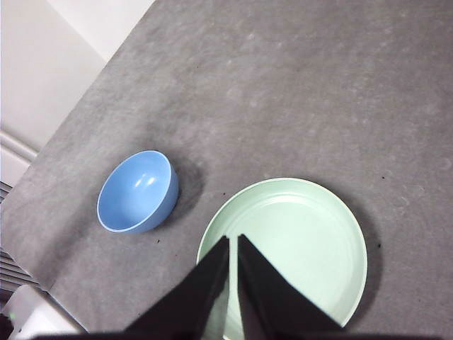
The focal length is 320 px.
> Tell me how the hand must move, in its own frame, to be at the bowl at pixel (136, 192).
Measured from the fingertips in the end effector's frame, the bowl at pixel (136, 192) lies 161 mm to the left, 158 mm down and 380 mm forward.
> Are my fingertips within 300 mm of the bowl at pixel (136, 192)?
no
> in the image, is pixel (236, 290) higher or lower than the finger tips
In the image, pixel (236, 290) appears lower than the finger tips.
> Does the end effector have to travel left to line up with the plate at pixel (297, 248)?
no
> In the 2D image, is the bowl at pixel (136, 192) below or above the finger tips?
The bowl at pixel (136, 192) appears above the finger tips in the 2D image.
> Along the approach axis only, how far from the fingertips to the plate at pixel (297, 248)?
214 mm or so.
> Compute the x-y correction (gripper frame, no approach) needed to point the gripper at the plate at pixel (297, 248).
Go 77 mm to the right and 152 mm down.
